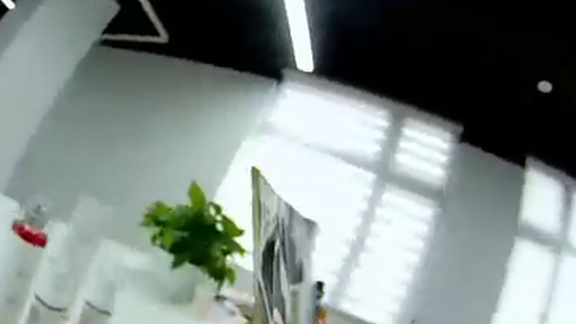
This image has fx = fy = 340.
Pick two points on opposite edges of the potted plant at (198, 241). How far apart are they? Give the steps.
Real size ≈ 29.9 cm
Endpoints: (183, 205), (218, 287)
Apparent size = √((218 - 183)² + (287 - 205)²) = 89 px
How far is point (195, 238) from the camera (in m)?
1.037
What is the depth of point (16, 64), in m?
2.087
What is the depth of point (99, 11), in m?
2.652
